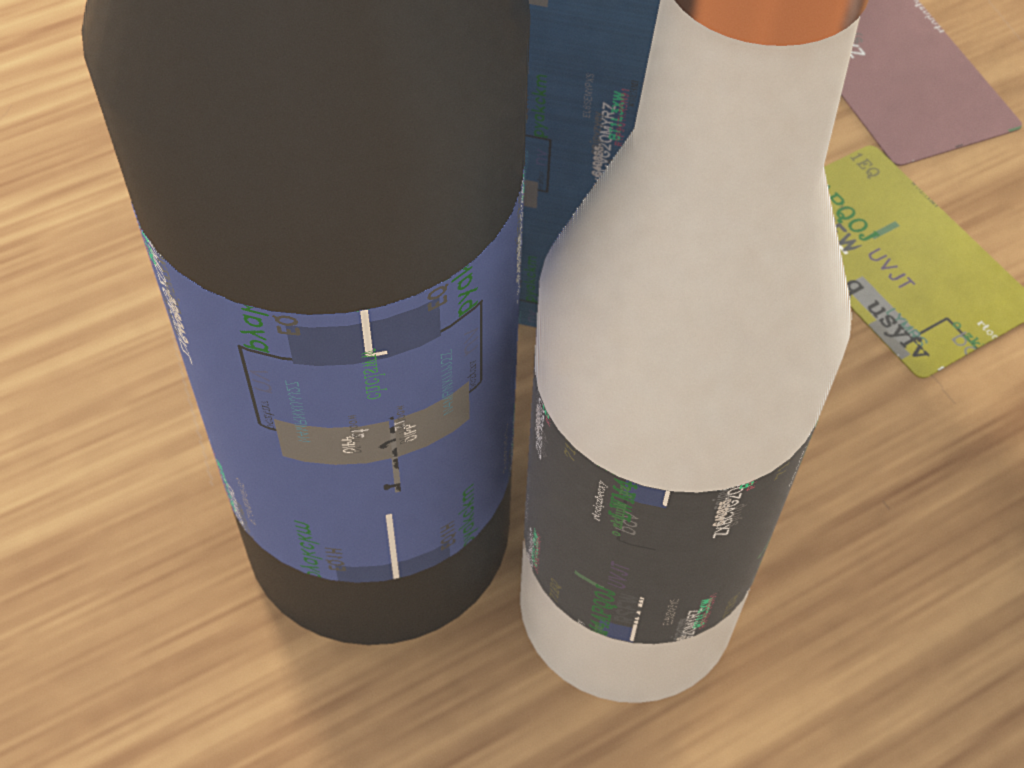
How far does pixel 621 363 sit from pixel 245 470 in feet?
0.337

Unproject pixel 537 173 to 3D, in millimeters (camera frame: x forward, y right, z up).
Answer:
(359, 7, 58)

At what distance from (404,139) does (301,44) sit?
0.072 ft

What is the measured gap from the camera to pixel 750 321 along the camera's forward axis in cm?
22.2

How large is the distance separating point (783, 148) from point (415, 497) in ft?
0.429

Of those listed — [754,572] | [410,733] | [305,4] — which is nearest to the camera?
[305,4]

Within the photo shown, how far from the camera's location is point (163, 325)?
0.416 m

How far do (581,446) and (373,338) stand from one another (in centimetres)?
4.7

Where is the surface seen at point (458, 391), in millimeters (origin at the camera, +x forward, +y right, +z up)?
(271, -11, -2)

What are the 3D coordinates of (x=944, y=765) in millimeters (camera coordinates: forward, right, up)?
(342, 113, -100)

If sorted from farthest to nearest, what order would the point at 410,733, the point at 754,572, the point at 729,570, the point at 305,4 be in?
the point at 410,733 > the point at 754,572 > the point at 729,570 > the point at 305,4

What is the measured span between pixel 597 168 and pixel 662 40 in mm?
158

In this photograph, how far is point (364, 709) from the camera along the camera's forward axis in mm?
348

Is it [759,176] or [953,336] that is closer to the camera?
[759,176]

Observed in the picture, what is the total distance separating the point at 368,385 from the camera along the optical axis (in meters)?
0.253

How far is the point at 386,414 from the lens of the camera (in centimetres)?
26.3

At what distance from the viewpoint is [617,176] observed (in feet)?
0.733

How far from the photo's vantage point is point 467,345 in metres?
0.261

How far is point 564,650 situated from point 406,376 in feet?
0.374

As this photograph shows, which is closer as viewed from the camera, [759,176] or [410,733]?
[759,176]

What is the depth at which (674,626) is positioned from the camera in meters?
0.309

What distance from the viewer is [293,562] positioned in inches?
12.73
